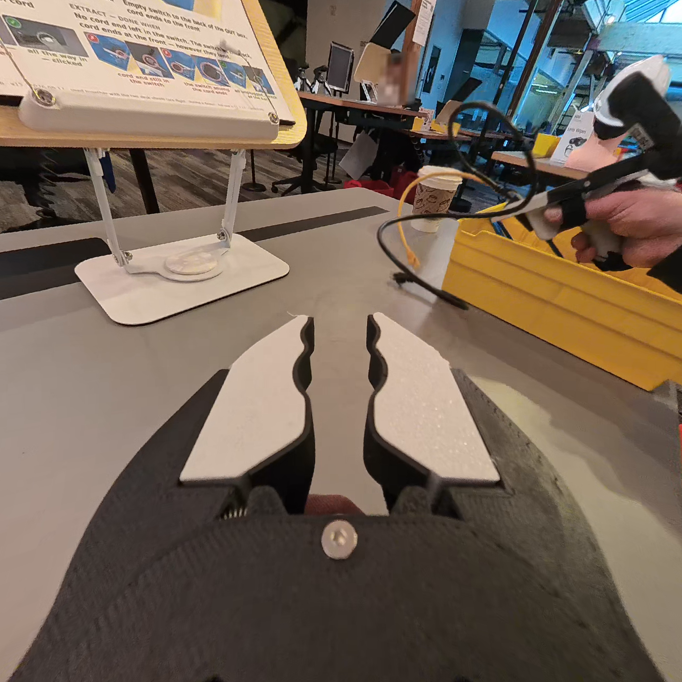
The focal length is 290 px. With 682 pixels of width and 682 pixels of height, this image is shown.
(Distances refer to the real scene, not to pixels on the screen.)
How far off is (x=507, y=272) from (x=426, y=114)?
322.3cm

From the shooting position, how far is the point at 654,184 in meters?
0.32

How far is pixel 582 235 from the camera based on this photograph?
372 millimetres

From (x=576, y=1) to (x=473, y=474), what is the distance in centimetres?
841.0

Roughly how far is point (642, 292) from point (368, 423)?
35.1 centimetres

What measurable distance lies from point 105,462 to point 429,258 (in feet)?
1.69

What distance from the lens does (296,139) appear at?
0.35 metres

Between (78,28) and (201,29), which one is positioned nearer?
(78,28)

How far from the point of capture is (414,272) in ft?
1.56

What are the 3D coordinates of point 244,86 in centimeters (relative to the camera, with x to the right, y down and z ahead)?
(-10.5, -27.7, 31.2)

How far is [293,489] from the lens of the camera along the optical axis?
19.2 centimetres

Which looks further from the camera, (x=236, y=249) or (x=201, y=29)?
(x=236, y=249)

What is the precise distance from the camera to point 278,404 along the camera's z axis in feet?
0.26

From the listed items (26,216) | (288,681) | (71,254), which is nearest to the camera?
(288,681)

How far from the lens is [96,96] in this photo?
0.21 m

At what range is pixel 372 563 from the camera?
1.82 inches

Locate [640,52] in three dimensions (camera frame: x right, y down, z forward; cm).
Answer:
(487.9, -469.0, 464.4)
